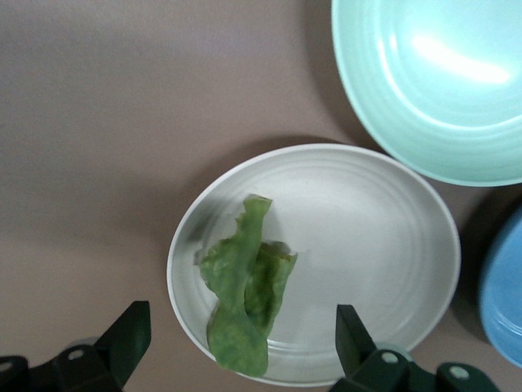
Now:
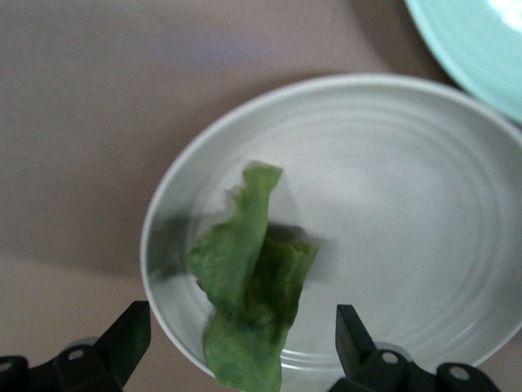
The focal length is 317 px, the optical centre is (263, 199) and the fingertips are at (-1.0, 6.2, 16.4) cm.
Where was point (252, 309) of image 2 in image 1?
[248, 302]
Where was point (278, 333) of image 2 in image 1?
[267, 319]
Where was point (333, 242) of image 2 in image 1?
[308, 253]
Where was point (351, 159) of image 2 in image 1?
[320, 194]
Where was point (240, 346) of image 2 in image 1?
[238, 331]
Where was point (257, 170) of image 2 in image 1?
[254, 201]
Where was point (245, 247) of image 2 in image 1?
[245, 255]
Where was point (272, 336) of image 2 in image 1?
[262, 322]
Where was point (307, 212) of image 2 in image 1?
[289, 231]
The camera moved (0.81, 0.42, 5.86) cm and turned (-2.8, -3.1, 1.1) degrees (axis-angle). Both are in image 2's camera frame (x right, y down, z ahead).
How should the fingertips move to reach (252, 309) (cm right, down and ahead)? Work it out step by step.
Match in image 1: (248, 302)
Lens distortion: small
With the camera's turn undone = (248, 302) rotated by (2.8, 3.1, -1.1) degrees = (267, 285)
Disparity in y = 285 - 309 = -24 px
Pixels from centre = 285 - 199 = 86 px
Depth = (focal length × move down - pixels from centre × move ahead) / disparity = (317 × 0.42 - 86 × 5.86) / (-24) = (133.14 - 503.96) / (-24) = -370.82 / (-24) = 15.5 cm
Right of the camera = (x - centre x) × depth / focal length = (252 - 263) × 15.5 / 317 = -0.5 cm
Down from the camera = (y - centre y) × depth / focal length = (309 - 199) × 15.5 / 317 = 5.4 cm
Offset = (right, down, depth) - fingertips = (-0.5, 5.4, 15.5) - (-1.0, 6.2, 16.4) = (0.5, -0.8, -0.9) cm
Between the fingers? yes
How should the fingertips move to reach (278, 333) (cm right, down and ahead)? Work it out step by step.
Match in image 1: (267, 319)
Lens distortion: small
With the camera's turn undone = (267, 319) rotated by (2.8, 3.1, -1.1) degrees = (286, 302)
Disparity in y = 302 - 333 = -31 px
Pixels from centre = 302 - 199 = 103 px
Depth = (focal length × move down - pixels from centre × move ahead) / disparity = (317 × 0.42 - 103 × 5.86) / (-31) = (133.14 - 603.58) / (-31) = -470.44 / (-31) = 15.2 cm
Right of the camera = (x - centre x) × depth / focal length = (278 - 263) × 15.2 / 317 = 0.7 cm
Down from the camera = (y - centre y) × depth / focal length = (333 - 199) × 15.2 / 317 = 6.4 cm
Offset = (right, down, depth) - fingertips = (0.7, 6.4, 15.2) - (-1.0, 6.2, 16.4) = (1.7, 0.2, -1.2) cm
Between the fingers? yes
